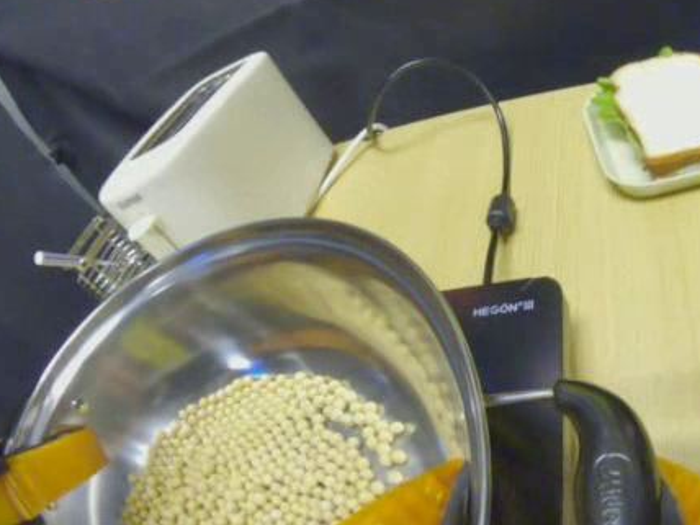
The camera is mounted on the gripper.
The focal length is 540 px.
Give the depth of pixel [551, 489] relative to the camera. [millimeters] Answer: Roughly 168 millimeters.
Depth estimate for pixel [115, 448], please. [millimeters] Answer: 256 millimeters.
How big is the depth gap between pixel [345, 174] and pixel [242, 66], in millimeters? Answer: Close to 79 millimeters.
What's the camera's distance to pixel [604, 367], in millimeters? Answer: 265 millimeters, roughly.
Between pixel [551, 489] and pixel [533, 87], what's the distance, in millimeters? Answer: Close to 559 millimeters.
